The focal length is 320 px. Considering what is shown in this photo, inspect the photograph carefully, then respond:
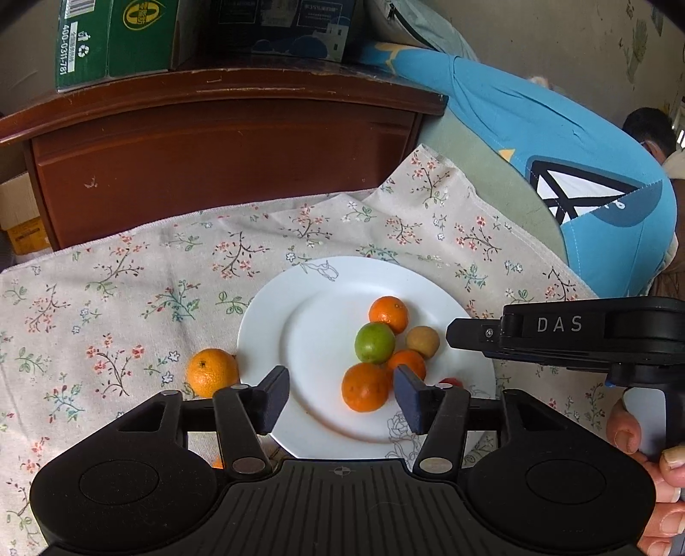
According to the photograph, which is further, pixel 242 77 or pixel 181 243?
pixel 181 243

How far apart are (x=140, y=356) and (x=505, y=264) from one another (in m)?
0.349

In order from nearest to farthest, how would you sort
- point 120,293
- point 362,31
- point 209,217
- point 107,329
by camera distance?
1. point 107,329
2. point 120,293
3. point 209,217
4. point 362,31

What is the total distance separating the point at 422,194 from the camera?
37.1 cm

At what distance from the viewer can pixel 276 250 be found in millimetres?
297

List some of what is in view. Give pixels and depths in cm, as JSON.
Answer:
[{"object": "large orange", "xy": [366, 387], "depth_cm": 19.7}, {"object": "white plate", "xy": [266, 325], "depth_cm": 23.3}, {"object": "floral tablecloth", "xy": [129, 300], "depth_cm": 22.7}]

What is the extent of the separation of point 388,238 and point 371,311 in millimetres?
142

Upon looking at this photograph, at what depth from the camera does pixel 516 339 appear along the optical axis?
120 millimetres

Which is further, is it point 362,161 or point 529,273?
point 362,161

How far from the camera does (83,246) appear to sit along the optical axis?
247 millimetres

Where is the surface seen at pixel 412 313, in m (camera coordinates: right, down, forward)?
(0.061, 0.016, 0.281)

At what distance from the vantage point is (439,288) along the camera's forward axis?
0.980 ft

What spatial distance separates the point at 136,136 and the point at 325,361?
260mm

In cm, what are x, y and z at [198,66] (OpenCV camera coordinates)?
(-13.1, -20.5, 21.0)

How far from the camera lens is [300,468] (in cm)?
6.0

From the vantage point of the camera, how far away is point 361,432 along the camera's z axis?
0.197 metres

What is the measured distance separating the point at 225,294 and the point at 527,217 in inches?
11.63

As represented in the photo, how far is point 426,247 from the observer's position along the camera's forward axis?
0.367 metres
